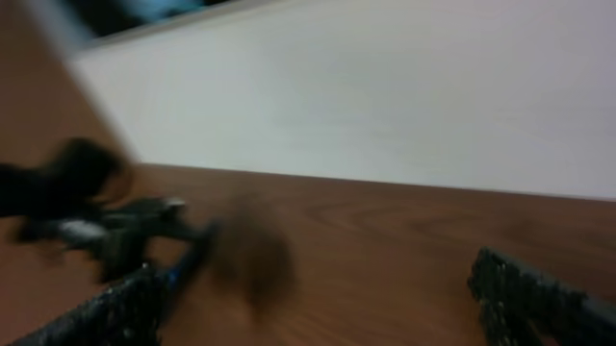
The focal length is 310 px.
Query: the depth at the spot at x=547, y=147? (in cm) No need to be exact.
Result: 46 cm
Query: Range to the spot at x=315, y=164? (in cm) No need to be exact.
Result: 68 cm
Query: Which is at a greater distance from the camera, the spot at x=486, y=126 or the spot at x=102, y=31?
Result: the spot at x=102, y=31
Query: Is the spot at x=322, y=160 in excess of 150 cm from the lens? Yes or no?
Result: no
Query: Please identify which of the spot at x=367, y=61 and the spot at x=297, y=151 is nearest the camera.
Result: the spot at x=367, y=61
